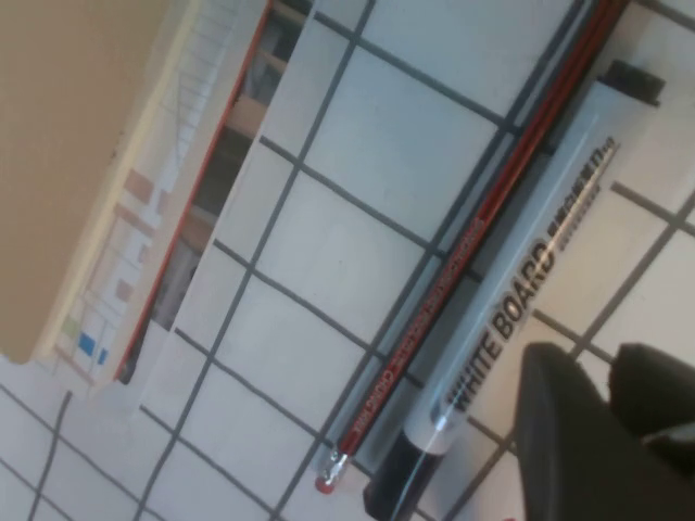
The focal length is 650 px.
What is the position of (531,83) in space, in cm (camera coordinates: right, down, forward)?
(5.0, -4.8, 17.1)

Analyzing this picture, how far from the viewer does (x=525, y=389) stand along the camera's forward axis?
0.11 meters

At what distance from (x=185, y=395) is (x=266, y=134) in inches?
4.15

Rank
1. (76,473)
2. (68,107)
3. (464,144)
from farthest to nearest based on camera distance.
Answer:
(76,473)
(68,107)
(464,144)

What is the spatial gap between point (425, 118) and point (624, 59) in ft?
0.17

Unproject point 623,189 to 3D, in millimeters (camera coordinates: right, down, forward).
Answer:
(72, -20, 167)

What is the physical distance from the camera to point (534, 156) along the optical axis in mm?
172

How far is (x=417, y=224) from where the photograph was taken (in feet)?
0.63

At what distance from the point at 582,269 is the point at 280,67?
0.10m

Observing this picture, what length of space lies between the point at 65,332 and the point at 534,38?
18.1cm

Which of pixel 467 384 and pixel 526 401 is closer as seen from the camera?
pixel 526 401

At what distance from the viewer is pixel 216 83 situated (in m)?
0.19

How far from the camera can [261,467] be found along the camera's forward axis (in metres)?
0.24

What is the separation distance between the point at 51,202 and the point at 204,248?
5.0cm

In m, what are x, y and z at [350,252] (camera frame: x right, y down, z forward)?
(0.003, -0.005, 0.204)

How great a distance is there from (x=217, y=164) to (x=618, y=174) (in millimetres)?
121

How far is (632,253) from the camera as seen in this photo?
0.558ft

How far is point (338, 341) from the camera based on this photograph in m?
0.21

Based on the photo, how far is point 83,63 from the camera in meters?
0.20

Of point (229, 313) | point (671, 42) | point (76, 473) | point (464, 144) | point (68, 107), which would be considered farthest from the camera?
point (76, 473)

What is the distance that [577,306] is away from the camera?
7.05 inches

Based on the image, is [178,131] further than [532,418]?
Yes

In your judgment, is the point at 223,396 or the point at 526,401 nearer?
the point at 526,401
